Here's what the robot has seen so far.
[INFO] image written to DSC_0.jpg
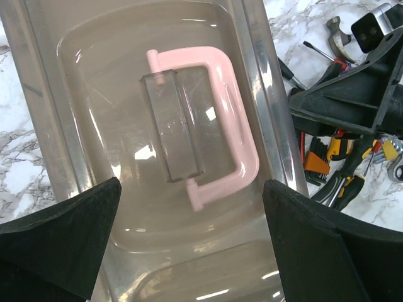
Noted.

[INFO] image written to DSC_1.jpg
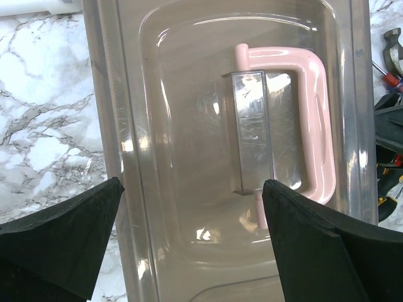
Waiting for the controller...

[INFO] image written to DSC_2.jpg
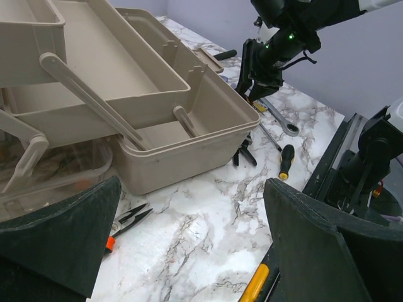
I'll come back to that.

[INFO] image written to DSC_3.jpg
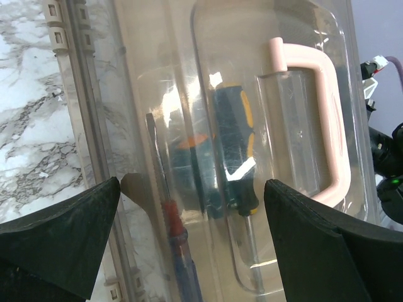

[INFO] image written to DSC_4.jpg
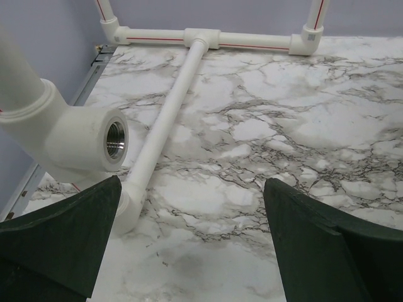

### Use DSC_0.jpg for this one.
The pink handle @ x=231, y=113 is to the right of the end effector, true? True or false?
true

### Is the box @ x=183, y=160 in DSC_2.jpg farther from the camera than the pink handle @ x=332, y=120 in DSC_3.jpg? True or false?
true

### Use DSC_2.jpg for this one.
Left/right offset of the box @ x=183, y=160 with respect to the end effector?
2.0 centimeters to the left

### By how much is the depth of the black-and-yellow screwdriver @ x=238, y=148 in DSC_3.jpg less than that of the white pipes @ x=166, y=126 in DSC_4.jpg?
17.4 centimeters

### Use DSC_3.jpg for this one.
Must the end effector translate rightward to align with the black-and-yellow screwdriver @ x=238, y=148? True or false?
true

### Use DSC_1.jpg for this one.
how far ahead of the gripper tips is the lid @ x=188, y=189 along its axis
0.6 centimeters

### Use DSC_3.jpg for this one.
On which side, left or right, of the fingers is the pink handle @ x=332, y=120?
right

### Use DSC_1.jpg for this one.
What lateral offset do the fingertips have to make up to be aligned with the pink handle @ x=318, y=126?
8.5 centimeters to the right

